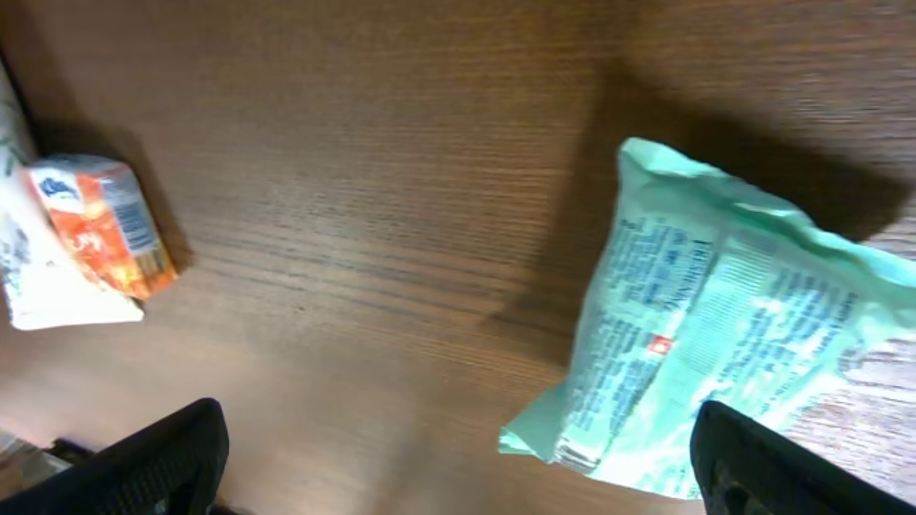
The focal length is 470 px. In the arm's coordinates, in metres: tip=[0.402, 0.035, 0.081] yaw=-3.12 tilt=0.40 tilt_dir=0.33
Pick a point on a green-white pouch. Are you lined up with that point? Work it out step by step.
Green-white pouch: pixel (739, 301)
Where the gripper would land: (550, 234)
Error right in the picture ≈ 0.053 m
Error up in the picture ≈ 0.011 m, after correcting for the viewing angle (in raw pixels, the point is below the landing spot)
Picture right, in the arm's axes = (cos(yaw), sin(yaw)) = (cos(-3.12), sin(-3.12)) = (-1.000, -0.022)
Picture up, in the arm's axes = (-sin(yaw), cos(yaw)) = (0.022, -1.000)
Move = error right * picture right + error up * picture up = 0.053 * (-1.000, -0.022) + 0.011 * (0.022, -1.000) = (-0.053, -0.012) m
Target = tip + move = (0.402, 0.035) + (-0.053, -0.012) = (0.349, 0.023) m
Length of the move = sqrt((-0.053)^2 + (-0.012)^2) = 0.054 m
Lined up (within 0.02 m)? 0.054 >= 0.02, so no
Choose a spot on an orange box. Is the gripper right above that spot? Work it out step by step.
Orange box: pixel (88, 188)
Where the gripper would land: (550, 234)
Error right in the picture ≈ -0.228 m
Error up in the picture ≈ -0.012 m, after correcting for the viewing angle (in raw pixels, the point is above the landing spot)
Picture right, in the arm's axes = (cos(yaw), sin(yaw)) = (cos(-3.12), sin(-3.12)) = (-1.000, -0.022)
Picture up, in the arm's axes = (-sin(yaw), cos(yaw)) = (0.022, -1.000)
Move = error right * picture right + error up * picture up = -0.228 * (-1.000, -0.022) + (-0.012) * (0.022, -1.000) = (0.228, 0.017) m
Target = tip + move = (0.402, 0.035) + (0.228, 0.017) = (0.630, 0.052) m
Length of the move = sqrt(0.228^2 + 0.017^2) = 0.229 m
Lined up (within 0.02 m)? 0.229 >= 0.02, so no
